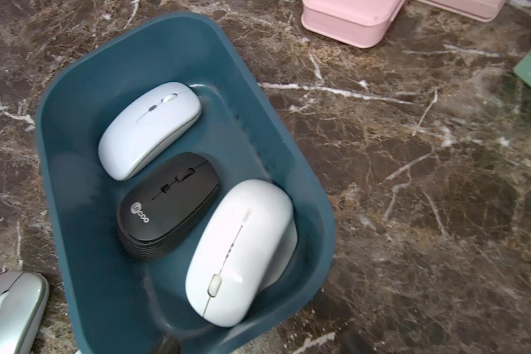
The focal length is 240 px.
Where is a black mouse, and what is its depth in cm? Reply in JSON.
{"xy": [167, 204], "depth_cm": 19.4}
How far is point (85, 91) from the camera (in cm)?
21.7
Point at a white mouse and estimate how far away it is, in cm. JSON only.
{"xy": [164, 111], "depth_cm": 22.7}
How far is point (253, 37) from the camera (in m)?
0.28
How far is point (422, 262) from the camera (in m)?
0.18
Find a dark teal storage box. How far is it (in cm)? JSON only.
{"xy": [178, 47], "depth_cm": 22.6}
